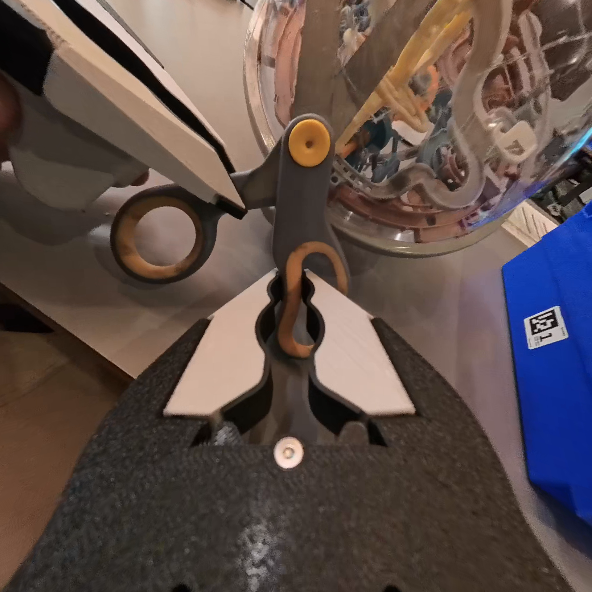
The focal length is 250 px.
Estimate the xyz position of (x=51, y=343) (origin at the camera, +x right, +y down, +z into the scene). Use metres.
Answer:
(-0.115, 0.022, 0.116)

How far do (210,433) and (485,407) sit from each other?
22.3cm

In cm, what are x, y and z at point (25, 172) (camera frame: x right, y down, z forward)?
(-9.6, -4.4, 8.8)

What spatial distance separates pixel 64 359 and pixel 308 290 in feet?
0.389

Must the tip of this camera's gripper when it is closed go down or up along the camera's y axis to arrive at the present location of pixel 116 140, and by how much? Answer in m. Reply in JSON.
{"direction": "up", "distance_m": 0.034}

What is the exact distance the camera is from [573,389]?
0.593ft

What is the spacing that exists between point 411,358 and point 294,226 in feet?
0.232

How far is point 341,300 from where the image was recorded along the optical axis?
0.106 metres

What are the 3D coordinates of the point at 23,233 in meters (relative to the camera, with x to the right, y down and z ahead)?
(-0.140, -0.032, 0.128)

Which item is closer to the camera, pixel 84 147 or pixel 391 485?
pixel 391 485

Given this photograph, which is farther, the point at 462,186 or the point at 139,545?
the point at 462,186

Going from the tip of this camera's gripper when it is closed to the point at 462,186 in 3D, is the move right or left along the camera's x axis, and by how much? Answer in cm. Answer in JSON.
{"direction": "right", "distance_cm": 7.9}

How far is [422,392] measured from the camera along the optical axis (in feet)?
0.226

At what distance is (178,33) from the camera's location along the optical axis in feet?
0.993

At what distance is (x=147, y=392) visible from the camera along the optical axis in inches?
2.70

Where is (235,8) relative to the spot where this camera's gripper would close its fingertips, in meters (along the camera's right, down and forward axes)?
(-0.105, -0.483, 0.277)

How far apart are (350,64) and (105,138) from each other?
88 mm

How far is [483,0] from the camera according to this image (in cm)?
8.2

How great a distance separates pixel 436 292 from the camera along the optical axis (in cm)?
24.8

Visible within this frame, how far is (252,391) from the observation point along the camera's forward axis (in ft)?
0.225

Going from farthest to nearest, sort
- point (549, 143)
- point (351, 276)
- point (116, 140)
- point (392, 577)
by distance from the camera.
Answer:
point (351, 276) → point (549, 143) → point (116, 140) → point (392, 577)

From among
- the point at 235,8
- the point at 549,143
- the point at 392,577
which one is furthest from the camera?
the point at 235,8

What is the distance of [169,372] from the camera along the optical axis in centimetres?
7.4

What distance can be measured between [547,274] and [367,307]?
218mm

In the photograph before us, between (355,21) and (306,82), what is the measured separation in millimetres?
24

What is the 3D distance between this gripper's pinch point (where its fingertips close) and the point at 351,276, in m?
0.075

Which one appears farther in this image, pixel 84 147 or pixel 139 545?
pixel 84 147
